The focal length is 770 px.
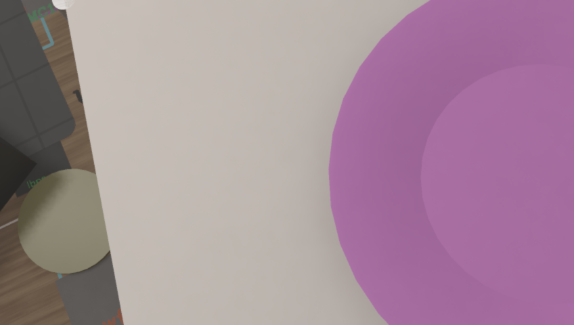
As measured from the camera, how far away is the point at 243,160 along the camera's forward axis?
377mm

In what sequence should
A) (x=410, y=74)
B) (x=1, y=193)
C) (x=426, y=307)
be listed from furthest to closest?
(x=1, y=193), (x=410, y=74), (x=426, y=307)

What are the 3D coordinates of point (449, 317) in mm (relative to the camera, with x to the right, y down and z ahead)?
(72, 68, 339)

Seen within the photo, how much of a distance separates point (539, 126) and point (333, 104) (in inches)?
3.88

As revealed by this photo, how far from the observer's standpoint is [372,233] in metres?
0.35

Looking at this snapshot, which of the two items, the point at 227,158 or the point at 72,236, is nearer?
the point at 227,158

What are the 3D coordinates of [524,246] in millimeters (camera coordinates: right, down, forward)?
(109, 39, 352)

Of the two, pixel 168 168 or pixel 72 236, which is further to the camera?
pixel 72 236

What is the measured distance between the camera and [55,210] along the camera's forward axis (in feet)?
2.18

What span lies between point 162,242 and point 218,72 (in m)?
0.09

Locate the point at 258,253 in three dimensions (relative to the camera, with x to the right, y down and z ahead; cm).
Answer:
(-1.3, 4.3, 36.5)

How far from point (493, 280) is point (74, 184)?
0.42 metres

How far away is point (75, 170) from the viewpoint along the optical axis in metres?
0.67

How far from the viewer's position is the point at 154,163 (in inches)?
14.96

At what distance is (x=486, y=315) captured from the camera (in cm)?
34.1

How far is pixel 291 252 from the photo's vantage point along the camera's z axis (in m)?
0.36

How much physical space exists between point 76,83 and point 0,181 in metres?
0.11

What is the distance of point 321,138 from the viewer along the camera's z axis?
1.233 ft

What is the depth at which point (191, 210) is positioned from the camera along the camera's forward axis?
14.67 inches

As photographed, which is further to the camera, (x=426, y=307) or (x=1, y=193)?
(x=1, y=193)

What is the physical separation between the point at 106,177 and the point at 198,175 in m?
0.05

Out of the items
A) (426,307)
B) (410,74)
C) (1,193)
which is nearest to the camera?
(426,307)

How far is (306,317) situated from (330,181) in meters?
0.06
